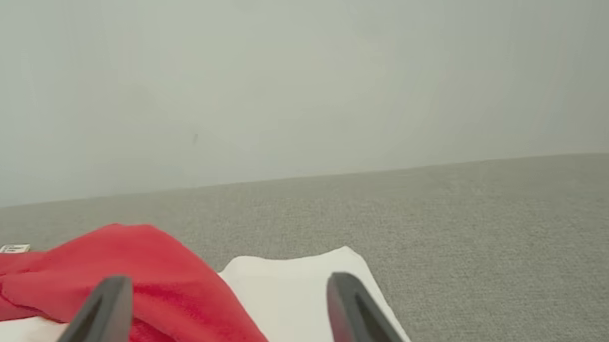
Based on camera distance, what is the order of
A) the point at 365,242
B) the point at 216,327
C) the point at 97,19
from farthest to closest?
1. the point at 97,19
2. the point at 365,242
3. the point at 216,327

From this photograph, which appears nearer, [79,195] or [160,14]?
[160,14]

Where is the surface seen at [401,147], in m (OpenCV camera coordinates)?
(0.111, -0.025, 0.606)

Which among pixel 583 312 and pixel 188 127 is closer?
pixel 583 312

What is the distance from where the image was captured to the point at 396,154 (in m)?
0.609

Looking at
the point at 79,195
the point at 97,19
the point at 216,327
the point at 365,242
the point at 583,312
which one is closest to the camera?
the point at 216,327

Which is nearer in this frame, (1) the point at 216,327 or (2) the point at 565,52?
(1) the point at 216,327

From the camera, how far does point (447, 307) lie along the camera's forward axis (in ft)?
0.900

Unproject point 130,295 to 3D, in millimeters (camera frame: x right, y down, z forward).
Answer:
(-37, 27, 100)

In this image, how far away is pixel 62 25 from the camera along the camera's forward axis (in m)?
0.542

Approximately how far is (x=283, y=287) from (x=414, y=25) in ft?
1.196

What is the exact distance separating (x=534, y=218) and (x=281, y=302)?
0.195 metres

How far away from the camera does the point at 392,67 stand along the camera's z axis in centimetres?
57.0

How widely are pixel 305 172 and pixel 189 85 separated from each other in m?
0.171

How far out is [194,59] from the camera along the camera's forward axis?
1.841ft

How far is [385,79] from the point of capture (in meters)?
0.575

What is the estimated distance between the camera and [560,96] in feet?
1.921

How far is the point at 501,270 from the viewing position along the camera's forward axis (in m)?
0.304

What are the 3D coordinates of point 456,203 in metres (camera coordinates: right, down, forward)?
(0.112, 0.026, 0.387)

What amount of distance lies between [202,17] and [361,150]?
0.764ft

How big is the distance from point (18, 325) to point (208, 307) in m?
0.086

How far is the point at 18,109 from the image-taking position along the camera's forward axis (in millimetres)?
576

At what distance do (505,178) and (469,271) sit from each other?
5.94 inches
